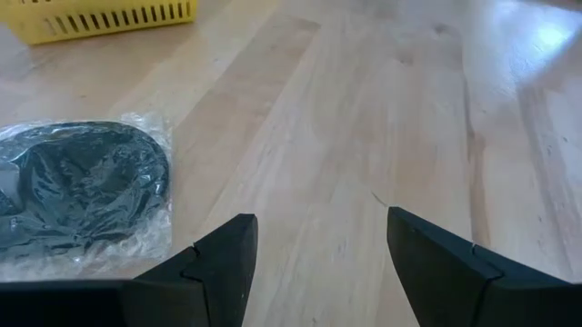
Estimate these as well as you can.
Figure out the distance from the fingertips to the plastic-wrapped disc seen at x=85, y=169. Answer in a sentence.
Distance from the claw tips to the plastic-wrapped disc seen at x=85, y=169 is estimated at 0.129 m.
